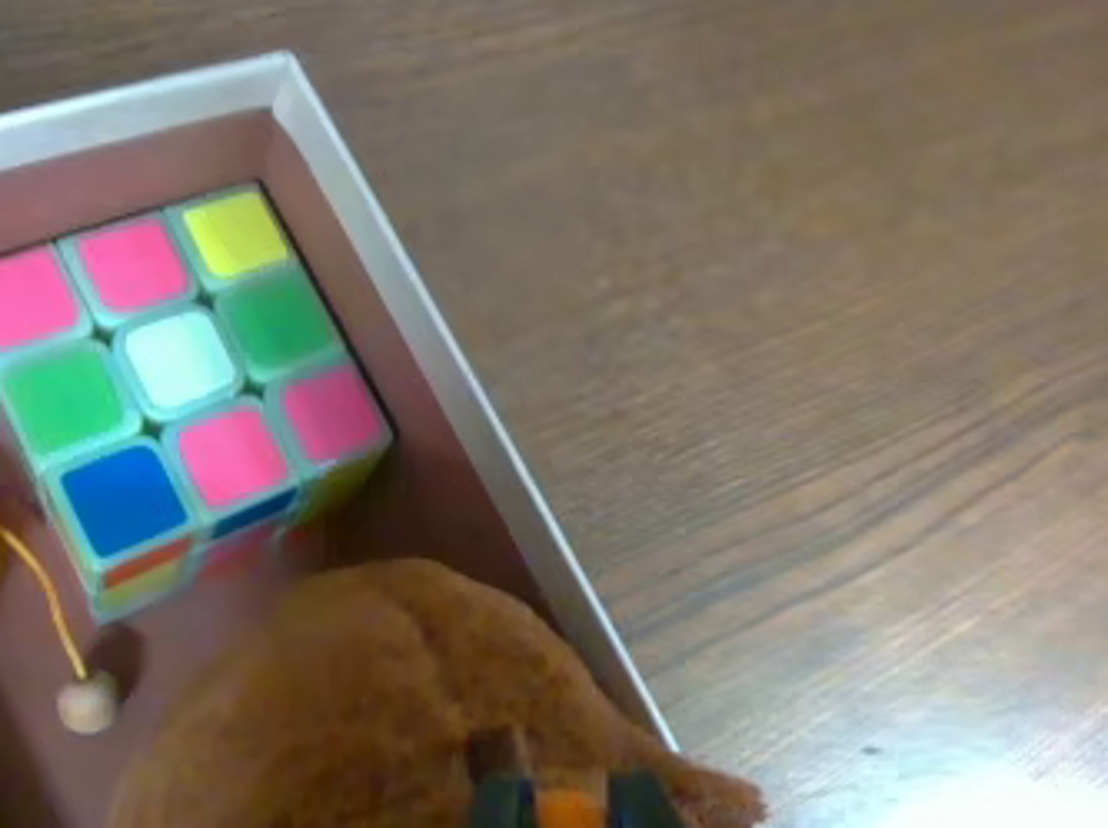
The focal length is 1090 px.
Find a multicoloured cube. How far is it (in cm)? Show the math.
Location: (191, 407)
Edges: (25, 454), (327, 315)
Size in pixels = sqrt((327 - 25)**2 + (454 - 315)**2) = 332 px
Physical size ~ 5.5 cm
Depth = focal length * physical size / size in pixels = 1090 * 5.5 / 332 = 18.1 cm
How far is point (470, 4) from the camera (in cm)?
30.5
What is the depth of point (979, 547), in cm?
31.1
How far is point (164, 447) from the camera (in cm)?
17.9
